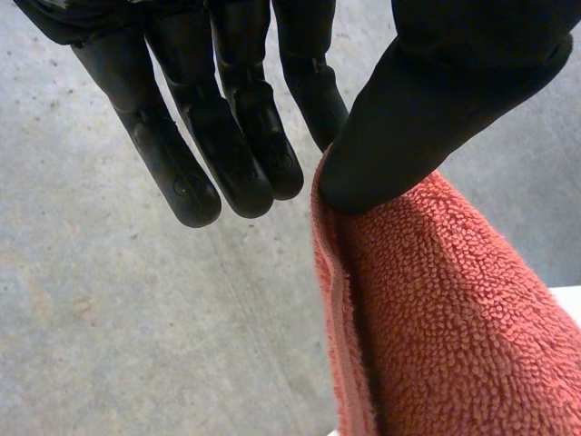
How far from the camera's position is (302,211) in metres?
0.772

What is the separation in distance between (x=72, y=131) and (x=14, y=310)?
1.034ft

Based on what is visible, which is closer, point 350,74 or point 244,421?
point 244,421

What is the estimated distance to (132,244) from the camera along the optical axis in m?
0.631

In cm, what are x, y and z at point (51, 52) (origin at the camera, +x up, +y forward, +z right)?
(31.2, 65.2, -44.4)

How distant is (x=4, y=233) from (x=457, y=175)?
1.011m

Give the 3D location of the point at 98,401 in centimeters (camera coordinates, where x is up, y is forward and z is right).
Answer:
(-28.5, 55.9, -30.5)

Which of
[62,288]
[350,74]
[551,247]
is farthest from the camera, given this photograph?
[551,247]

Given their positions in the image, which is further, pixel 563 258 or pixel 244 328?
pixel 563 258

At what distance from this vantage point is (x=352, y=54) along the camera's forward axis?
0.857 metres

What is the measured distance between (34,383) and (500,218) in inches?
43.79

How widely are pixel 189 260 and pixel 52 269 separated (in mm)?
219

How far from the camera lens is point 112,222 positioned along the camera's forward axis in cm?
62.8

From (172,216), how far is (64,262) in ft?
0.621

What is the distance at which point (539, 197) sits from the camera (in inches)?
42.17

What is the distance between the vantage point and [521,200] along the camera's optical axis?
3.417 feet

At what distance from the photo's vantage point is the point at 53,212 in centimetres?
59.9

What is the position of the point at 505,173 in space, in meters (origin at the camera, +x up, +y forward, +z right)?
(0.141, 1.040, 0.628)

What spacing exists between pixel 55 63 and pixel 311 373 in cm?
75.7

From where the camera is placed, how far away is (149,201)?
659 mm

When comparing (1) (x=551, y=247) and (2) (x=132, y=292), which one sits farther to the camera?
(1) (x=551, y=247)

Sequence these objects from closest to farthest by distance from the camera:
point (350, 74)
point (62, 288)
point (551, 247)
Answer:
1. point (62, 288)
2. point (350, 74)
3. point (551, 247)

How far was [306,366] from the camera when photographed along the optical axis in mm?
690
